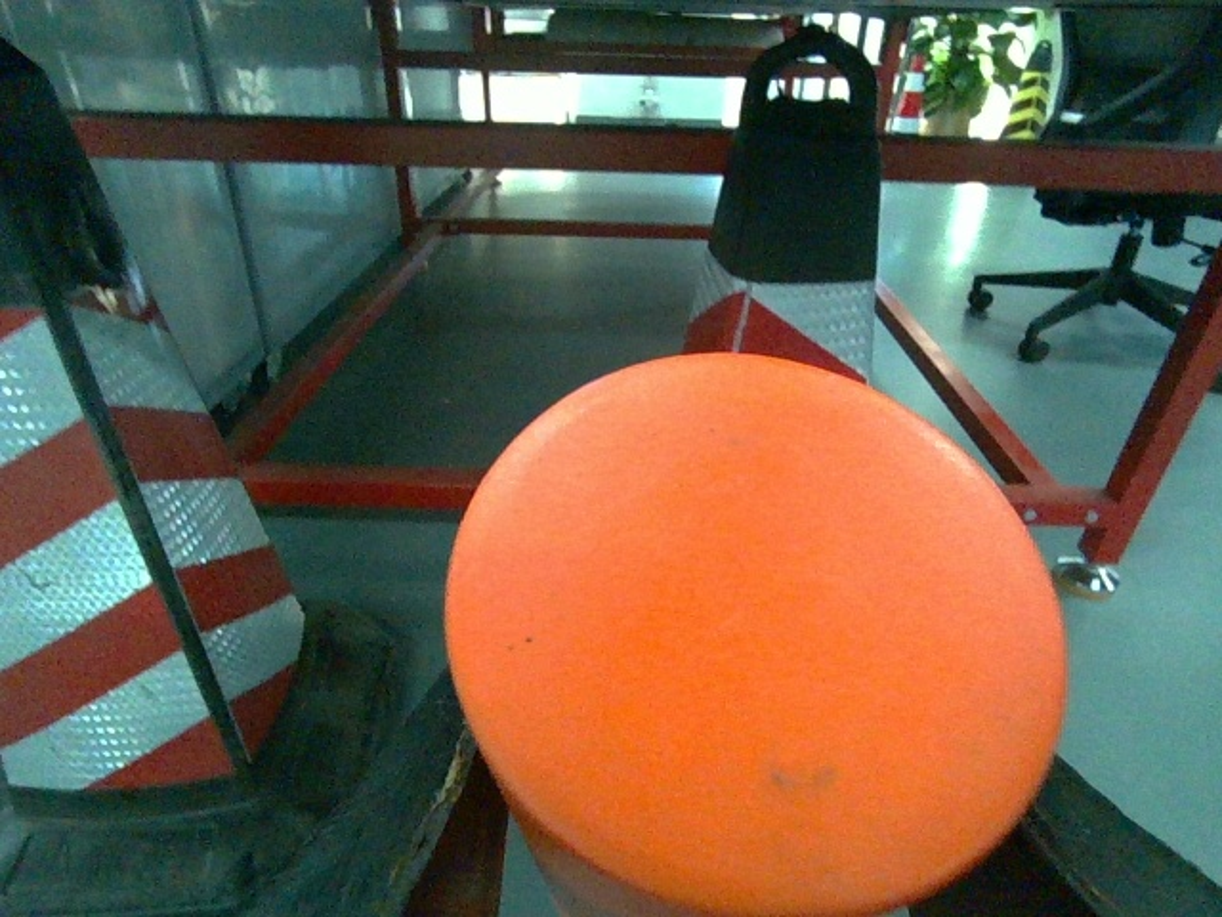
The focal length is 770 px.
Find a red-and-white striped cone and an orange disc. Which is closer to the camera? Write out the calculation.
Red-and-white striped cone: pixel (104, 696), depth ≈ 59.8 cm
Orange disc: pixel (757, 640), depth ≈ 5.9 cm
Depths: 5.9 < 59.8
Closer: orange disc
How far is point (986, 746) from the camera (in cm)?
6.0
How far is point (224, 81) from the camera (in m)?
1.232
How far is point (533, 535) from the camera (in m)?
0.062
